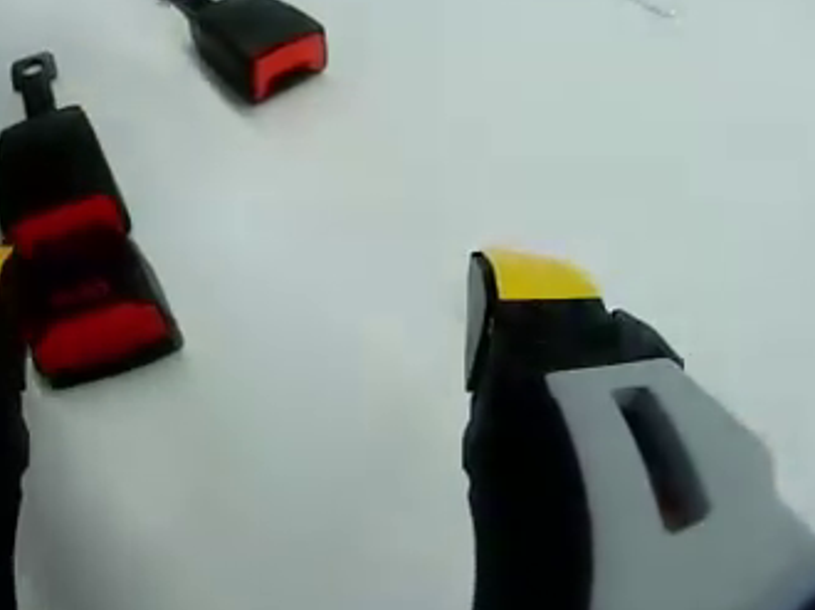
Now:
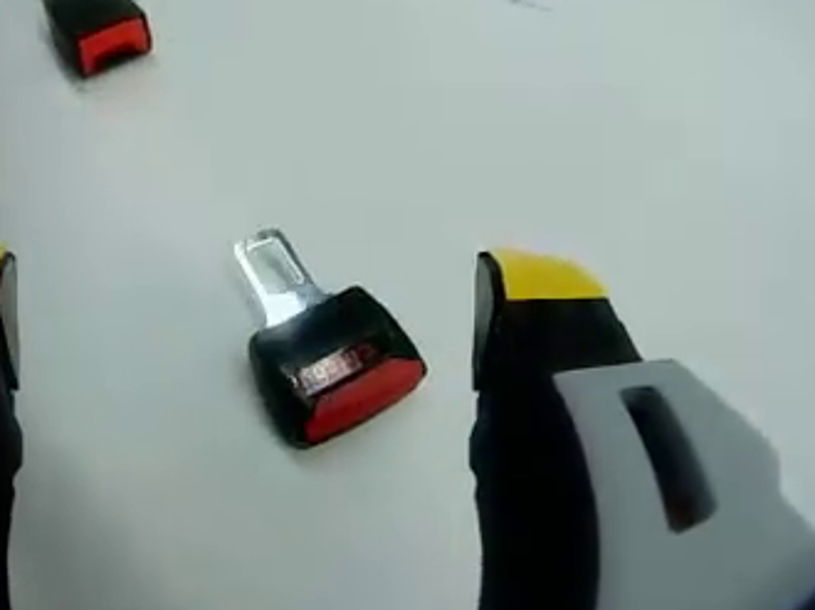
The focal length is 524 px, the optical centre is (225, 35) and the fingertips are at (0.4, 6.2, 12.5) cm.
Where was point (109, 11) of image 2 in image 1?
[283, 27]
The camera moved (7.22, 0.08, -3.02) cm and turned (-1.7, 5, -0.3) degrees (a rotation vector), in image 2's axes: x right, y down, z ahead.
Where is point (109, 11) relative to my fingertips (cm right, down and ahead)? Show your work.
In image 1: (283, 27)
Lens distortion: small
Without the rotation = (283, 27) rotated by (1.7, -5, 0.3) degrees = (237, 12)
Disparity in x = 237 − 109 = 128 px
Pixels from centre = 237 − 225 = 12 px
Depth = (focal length × move right − pixels from centre × move ahead) ÷ disparity = (524 × 7.22 − 12 × (-3.02)) ÷ 128 = (3783.28 − (-36.24)) ÷ 128 = 3819.52 ÷ 128 = 29.8 cm
Right of the camera = (x − centre x) × depth ÷ focal length = (109 − 225) × 29.8 ÷ 524 = -6.6 cm
Down from the camera = (y − centre y) × depth ÷ focal length = (11 − 35) × 29.8 ÷ 524 = -1.4 cm
Offset = (right, down, depth) − fingertips = (-6.6, -1.4, 29.8) − (0.4, 6.2, 12.5) = (-7.0, -7.6, 17.3) cm
Would the fingertips close on that exact spot? no
